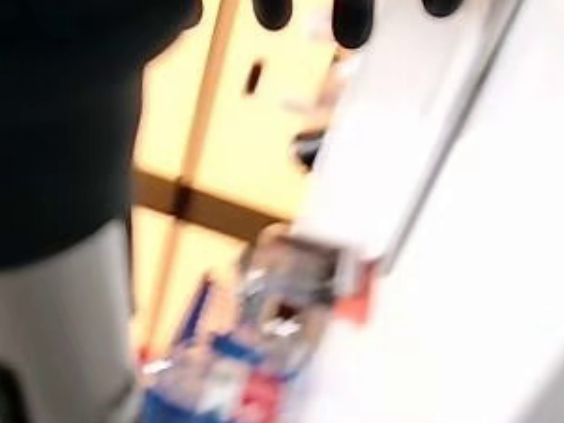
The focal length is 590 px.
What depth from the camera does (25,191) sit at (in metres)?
0.069

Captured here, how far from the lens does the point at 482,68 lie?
38.6 cm

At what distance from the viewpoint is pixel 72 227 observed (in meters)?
0.075

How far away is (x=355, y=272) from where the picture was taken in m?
0.505

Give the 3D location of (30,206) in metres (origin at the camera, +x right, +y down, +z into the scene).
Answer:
(-0.030, -0.001, 0.070)

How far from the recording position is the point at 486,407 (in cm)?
21.8

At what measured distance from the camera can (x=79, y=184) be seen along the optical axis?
0.234ft

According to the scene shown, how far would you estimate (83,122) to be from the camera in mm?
65

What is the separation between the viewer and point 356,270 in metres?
0.505

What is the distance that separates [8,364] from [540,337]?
0.525 ft

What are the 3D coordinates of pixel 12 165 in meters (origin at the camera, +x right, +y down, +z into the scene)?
(-0.030, -0.005, 0.066)

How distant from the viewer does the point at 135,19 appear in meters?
0.060

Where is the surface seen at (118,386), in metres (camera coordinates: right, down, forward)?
(-0.028, 0.030, 0.103)
